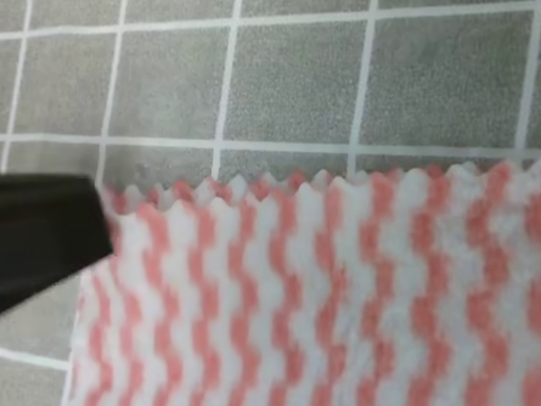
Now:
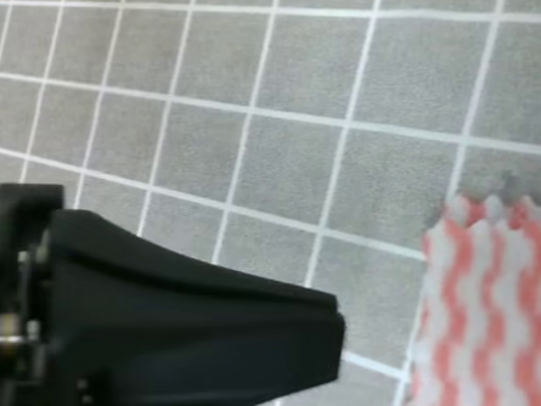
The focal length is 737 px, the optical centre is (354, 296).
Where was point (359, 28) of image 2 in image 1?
[13, 49]
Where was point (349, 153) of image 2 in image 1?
[12, 163]
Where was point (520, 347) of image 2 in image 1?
[156, 319]
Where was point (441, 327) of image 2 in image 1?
[93, 312]
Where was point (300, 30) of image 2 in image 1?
out of view
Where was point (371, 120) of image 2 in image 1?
[28, 131]
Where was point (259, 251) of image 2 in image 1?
out of view
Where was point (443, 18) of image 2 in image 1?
[79, 33]
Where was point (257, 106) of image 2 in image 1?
out of view
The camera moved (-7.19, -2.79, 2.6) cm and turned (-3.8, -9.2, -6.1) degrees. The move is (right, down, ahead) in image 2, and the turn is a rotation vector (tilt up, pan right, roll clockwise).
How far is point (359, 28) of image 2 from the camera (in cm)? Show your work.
In image 1: (13, 49)
Lens distortion: small
Without the rotation = (13, 49) rotated by (3.8, 9.2, 6.1) degrees = (170, -19)
Shift in x = 170 - 359 = -189 px
Pixels from centre = 170 - 354 = -184 px
Depth = (focal length * move right - pixels from centre * move ahead) / shift = (737 * (-7.19) - (-184) * 2.6) / (-189) = (-5299.03 - (-478.4)) / (-189) = -4820.63 / (-189) = 25.5 cm
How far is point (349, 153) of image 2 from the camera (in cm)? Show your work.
In image 1: (12, 163)
Lens distortion: small
Without the rotation = (12, 163) rotated by (3.8, 9.2, 6.1) degrees = (160, 93)
Shift in x = 160 - 349 = -189 px
Pixels from centre = 160 - 354 = -194 px
Depth = (focal length * move right - pixels from centre * move ahead) / shift = (737 * (-7.19) - (-194) * 2.6) / (-189) = (-5299.03 - (-504.4)) / (-189) = -4794.63 / (-189) = 25.4 cm
